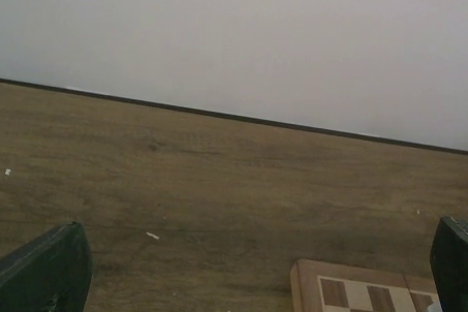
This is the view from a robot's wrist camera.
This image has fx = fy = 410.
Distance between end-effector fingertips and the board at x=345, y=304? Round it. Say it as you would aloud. forty-one centimetres
